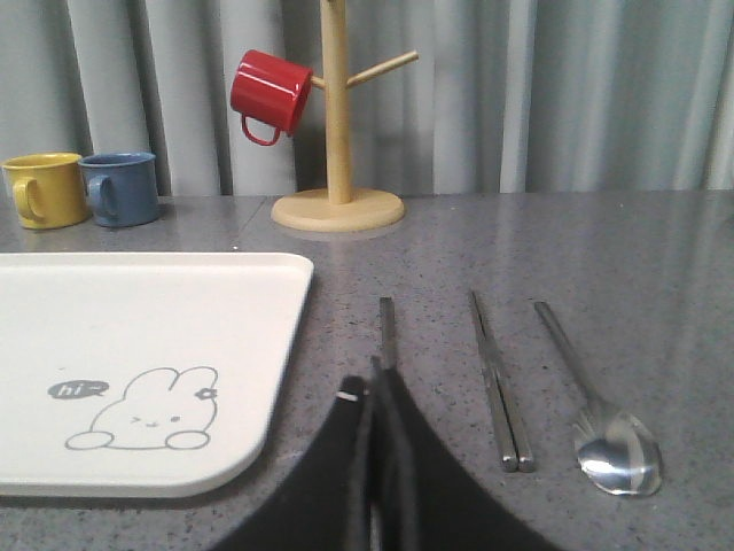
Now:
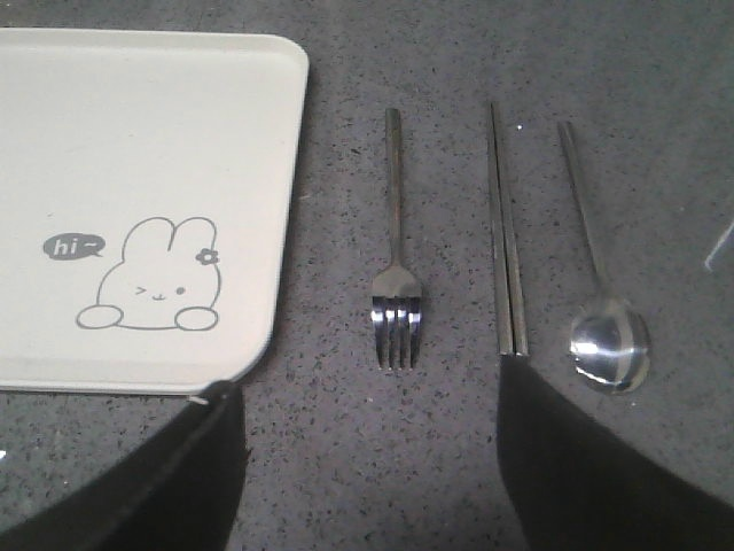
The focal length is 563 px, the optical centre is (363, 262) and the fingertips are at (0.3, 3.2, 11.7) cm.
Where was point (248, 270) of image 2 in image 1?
[244, 402]
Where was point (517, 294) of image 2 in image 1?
[515, 413]
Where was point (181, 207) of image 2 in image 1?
[187, 360]
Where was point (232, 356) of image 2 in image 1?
[219, 469]
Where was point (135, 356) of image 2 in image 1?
[119, 470]
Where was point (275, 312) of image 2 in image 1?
[267, 434]
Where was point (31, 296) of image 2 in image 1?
[26, 426]
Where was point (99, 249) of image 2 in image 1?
[102, 391]
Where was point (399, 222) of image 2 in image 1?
[394, 366]
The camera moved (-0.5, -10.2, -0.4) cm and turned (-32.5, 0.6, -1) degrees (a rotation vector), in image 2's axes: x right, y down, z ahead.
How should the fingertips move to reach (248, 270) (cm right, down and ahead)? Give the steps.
Match in image 1: (244, 402)
Lens distortion: small
With the camera's turn undone = (244, 402) rotated by (32.5, -0.6, 1) degrees = (235, 71)
Disparity in y = 71 − 270 = -199 px
Pixels from centre = 71 − 262 = -191 px
Depth = (focal length × move down − pixels from centre × move ahead) ÷ disparity = (563 × (-10.2) − (-191) × (-0.4)) ÷ (-199) = (-5742.6 − 76.4) ÷ (-199) = -5819 ÷ (-199) = 29.2 cm
Right of the camera = (x − centre x) × depth ÷ focal length = (248 − 363) × 29.2 ÷ 563 = -6.0 cm
Down from the camera = (y − centre y) × depth ÷ focal length = (270 − 262) × 29.2 ÷ 563 = 0.4 cm
From the fingertips = (right, down, depth) − fingertips = (-6.0, 0.4, 29.2) − (0.3, 3.2, 11.7) = (-6.3, -2.8, 17.5) cm
Would closing now pinch that exact spot? no
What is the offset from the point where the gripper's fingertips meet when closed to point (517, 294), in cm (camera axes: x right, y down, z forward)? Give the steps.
Match in image 1: (515, 413)
Lens distortion: small
With the camera's turn undone = (515, 413) rotated by (32.5, -0.6, 1) degrees = (510, 87)
Disparity in y = 87 − 294 = -207 px
Pixels from centre = 87 − 262 = -175 px
Depth = (focal length × move down − pixels from centre × move ahead) ÷ disparity = (563 × (-10.2) − (-175) × (-0.4)) ÷ (-207) = (-5742.6 − 70) ÷ (-207) = -5812.6 ÷ (-207) = 28.1 cm
Right of the camera = (x − centre x) × depth ÷ focal length = (517 − 363) × 28.1 ÷ 563 = 7.7 cm
Down from the camera = (y − centre y) × depth ÷ focal length = (294 − 262) × 28.1 ÷ 563 = 1.6 cm
From the fingertips = (right, down, depth) − fingertips = (7.7, 1.6, 28.1) − (0.3, 3.2, 11.7) = (7.4, -1.6, 16.4) cm
Would closing now pinch that exact spot? no
